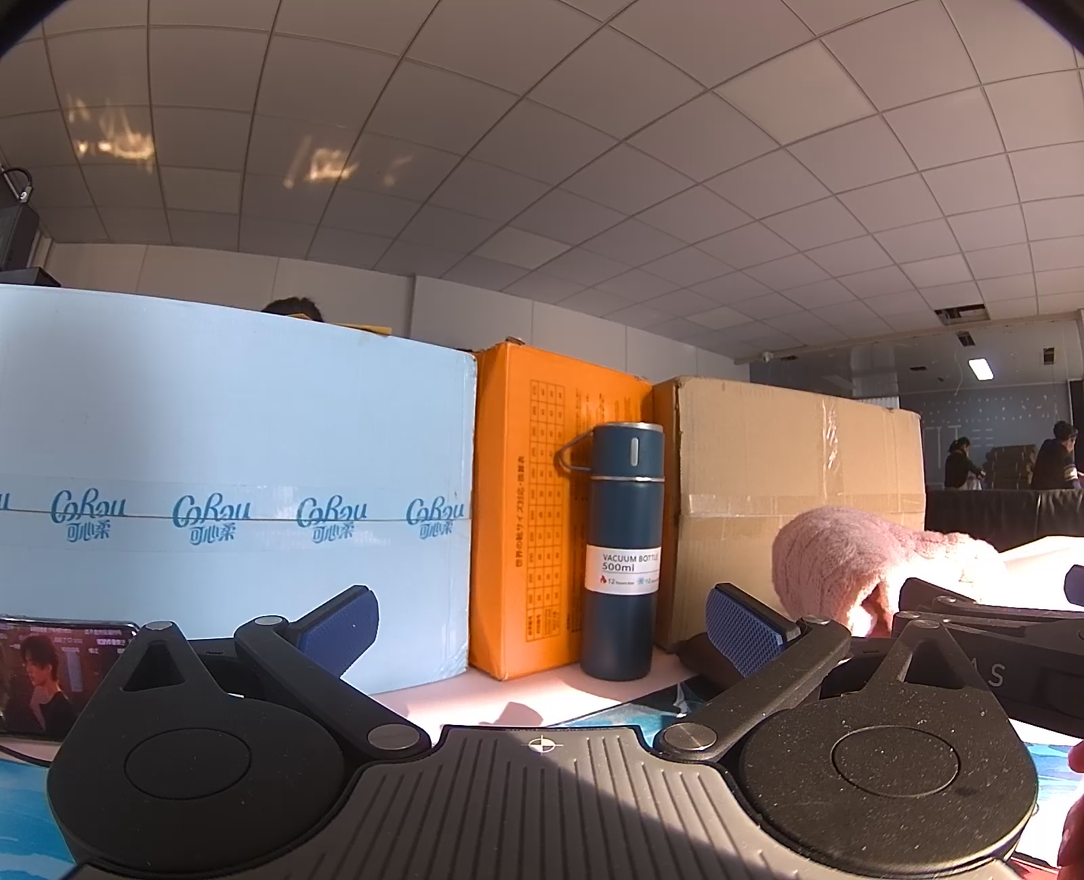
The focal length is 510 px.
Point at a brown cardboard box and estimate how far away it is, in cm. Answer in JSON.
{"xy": [754, 456], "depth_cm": 48.6}
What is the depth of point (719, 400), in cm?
48.3
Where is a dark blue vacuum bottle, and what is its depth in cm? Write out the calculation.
Pixel: (627, 450)
Opposite edges: (586, 549), (660, 553)
Span in the image = sqrt((660 - 586)^2 + (553 - 549)^2) = 74 px
Actual span: about 6.2 cm
Depth = focal length * actual span / span in the image = 510 * 6.2 / 74 = 42.7 cm
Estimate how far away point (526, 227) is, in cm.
318.2
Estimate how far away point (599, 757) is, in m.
0.060
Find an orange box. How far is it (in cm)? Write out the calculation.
Pixel: (536, 399)
Opposite edges: (555, 666), (565, 356)
Span in the image = sqrt((565 - 555)^2 + (666 - 356)^2) = 310 px
Actual span: about 27.7 cm
Depth = focal length * actual span / span in the image = 510 * 27.7 / 310 = 45.6 cm
